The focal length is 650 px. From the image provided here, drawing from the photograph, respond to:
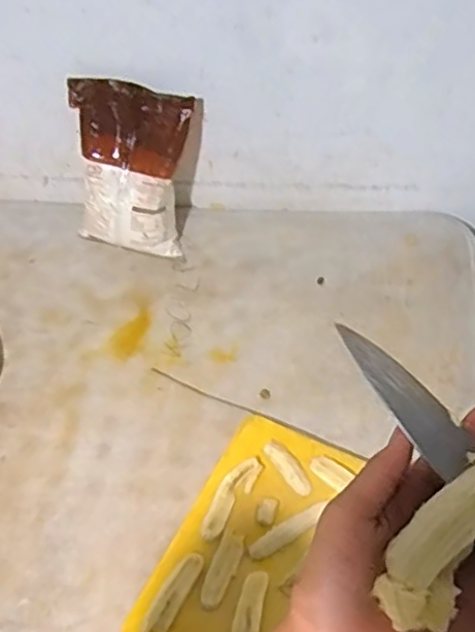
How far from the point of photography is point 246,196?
3.350ft

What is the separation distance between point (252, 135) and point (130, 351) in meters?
0.348

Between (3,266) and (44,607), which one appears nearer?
(44,607)

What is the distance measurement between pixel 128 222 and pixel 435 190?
45.4 cm

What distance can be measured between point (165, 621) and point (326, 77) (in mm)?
681

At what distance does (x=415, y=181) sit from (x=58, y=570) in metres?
0.718

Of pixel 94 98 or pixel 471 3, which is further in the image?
pixel 94 98

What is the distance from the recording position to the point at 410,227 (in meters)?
0.947

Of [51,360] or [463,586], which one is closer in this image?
[463,586]

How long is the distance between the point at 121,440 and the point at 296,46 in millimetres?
534

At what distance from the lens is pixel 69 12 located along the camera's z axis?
80.6cm

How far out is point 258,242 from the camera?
1006mm

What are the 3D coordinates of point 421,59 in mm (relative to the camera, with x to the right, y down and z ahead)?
(229, -318, 840)

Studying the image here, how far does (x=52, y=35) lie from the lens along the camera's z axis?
83.8 cm

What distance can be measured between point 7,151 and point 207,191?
30.7 cm

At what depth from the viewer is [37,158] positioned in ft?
3.277

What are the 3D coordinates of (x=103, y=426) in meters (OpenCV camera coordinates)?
(-0.171, 0.141, 0.821)

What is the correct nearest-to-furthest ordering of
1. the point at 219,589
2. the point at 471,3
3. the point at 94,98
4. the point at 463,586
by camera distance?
1. the point at 463,586
2. the point at 219,589
3. the point at 471,3
4. the point at 94,98

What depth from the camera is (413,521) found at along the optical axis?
0.315 metres

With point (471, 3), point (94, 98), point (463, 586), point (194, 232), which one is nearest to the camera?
point (463, 586)

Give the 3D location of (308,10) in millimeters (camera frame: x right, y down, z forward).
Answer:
(83, -357, 792)

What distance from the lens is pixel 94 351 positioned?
900 millimetres

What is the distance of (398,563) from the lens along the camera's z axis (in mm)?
305
